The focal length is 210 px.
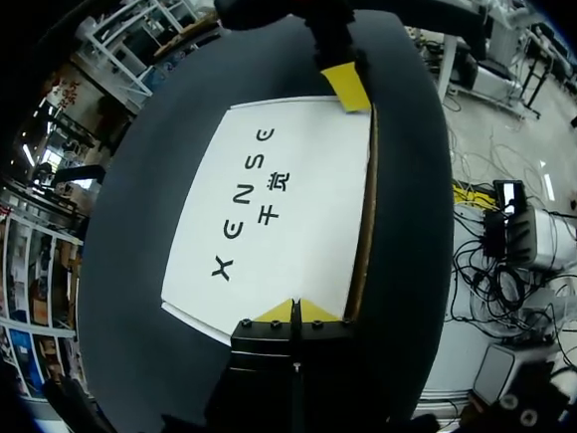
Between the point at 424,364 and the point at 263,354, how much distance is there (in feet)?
0.42

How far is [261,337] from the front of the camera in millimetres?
71

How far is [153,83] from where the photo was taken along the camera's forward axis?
1.96 m

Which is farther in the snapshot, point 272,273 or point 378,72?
point 378,72

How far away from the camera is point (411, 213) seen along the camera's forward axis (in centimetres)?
14.4

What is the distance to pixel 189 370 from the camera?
16.1 centimetres

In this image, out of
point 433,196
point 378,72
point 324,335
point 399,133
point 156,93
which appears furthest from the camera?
point 156,93

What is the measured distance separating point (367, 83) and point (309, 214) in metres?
0.20

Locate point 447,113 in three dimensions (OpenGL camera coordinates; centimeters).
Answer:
(98.1, 66.4, -91.5)

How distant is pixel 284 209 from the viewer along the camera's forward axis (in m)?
0.14

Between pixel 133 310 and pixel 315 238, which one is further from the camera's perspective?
pixel 133 310

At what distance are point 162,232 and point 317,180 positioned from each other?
8.17 inches

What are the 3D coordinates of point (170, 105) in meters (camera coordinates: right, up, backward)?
(-0.264, 0.252, -0.366)

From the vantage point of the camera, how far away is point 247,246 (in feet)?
0.45

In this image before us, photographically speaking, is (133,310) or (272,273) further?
(133,310)

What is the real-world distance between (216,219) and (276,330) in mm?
100

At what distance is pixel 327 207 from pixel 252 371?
0.329 ft

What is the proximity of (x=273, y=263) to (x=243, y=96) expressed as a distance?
0.26 meters

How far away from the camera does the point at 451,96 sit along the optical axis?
93.6 centimetres

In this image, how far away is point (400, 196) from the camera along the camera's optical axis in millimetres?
151

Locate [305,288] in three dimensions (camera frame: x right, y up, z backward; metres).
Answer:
(0.010, -0.041, -0.116)

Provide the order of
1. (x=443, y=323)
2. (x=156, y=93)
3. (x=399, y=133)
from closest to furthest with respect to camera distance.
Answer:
(x=443, y=323) → (x=399, y=133) → (x=156, y=93)

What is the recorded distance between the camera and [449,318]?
569 mm
